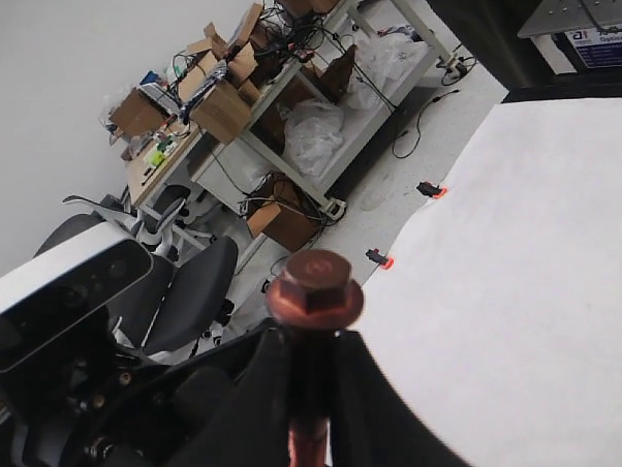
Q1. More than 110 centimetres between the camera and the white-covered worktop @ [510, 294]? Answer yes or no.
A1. No

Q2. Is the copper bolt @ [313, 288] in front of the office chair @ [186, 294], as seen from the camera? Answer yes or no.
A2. Yes

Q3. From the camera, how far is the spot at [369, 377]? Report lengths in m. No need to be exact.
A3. The depth is 0.09 metres.

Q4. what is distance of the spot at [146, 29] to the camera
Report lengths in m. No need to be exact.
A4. I'd estimate 3.48 metres.

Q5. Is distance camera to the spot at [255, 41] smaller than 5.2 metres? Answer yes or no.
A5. Yes

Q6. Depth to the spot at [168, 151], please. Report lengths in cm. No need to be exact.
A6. Estimated at 298 centimetres.

